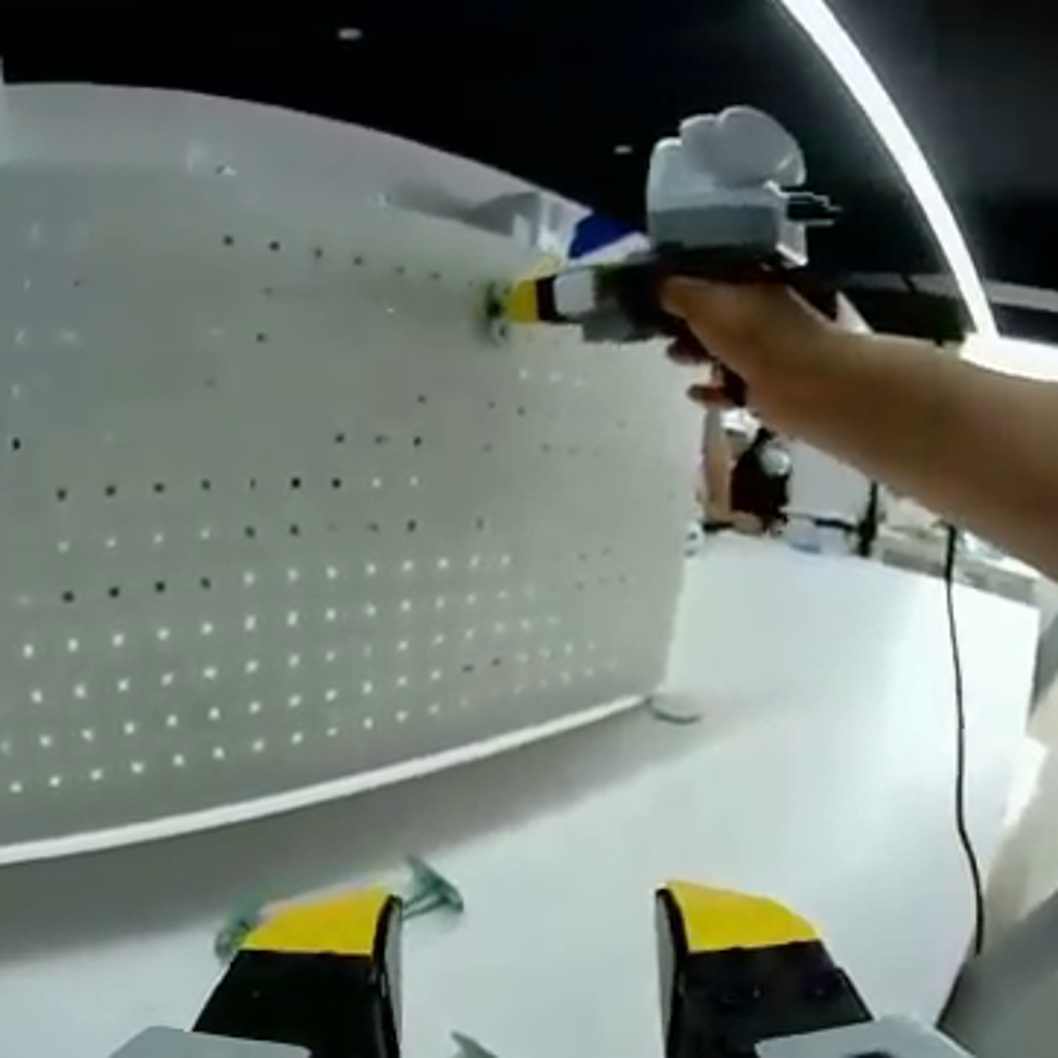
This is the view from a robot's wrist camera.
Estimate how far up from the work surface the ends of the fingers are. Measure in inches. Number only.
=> 6.3
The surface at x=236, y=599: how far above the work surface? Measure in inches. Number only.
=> 5.6
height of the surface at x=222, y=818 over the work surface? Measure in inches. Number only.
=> 0.0
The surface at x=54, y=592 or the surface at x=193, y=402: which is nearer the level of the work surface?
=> surface at x=54, y=592
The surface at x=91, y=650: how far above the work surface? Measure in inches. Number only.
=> 4.9
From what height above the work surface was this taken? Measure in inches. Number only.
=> 9.6
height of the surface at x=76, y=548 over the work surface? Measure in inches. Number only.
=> 7.0
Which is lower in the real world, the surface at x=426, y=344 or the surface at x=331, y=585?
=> surface at x=331, y=585
